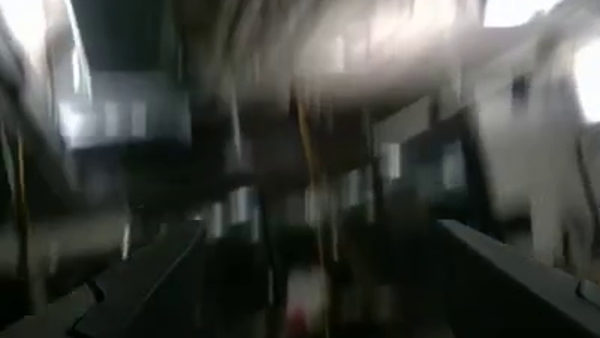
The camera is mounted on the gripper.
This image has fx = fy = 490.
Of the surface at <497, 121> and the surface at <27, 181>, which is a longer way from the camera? The surface at <497, 121> is further.
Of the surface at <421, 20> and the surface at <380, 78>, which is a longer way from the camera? The surface at <380, 78> is further.
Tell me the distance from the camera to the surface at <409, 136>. I'd say 4.22 meters.
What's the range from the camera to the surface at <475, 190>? Estimated at 4.12 meters.
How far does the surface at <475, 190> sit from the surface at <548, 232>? It comes to 0.70 meters.
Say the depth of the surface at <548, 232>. The depth is 4.10 meters.
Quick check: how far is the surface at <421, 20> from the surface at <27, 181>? It's about 2.69 meters.
